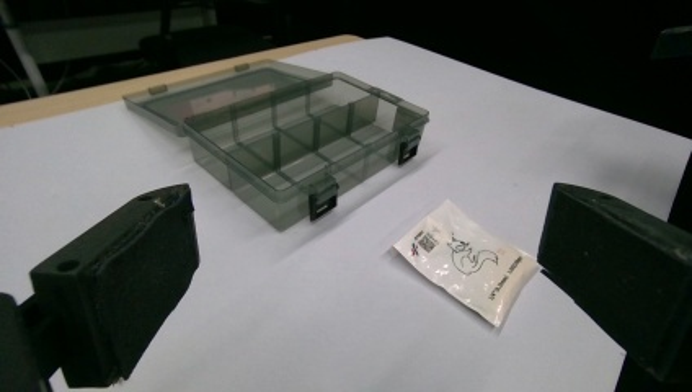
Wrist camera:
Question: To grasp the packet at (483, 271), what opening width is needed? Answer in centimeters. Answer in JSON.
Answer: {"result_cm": 8.5}

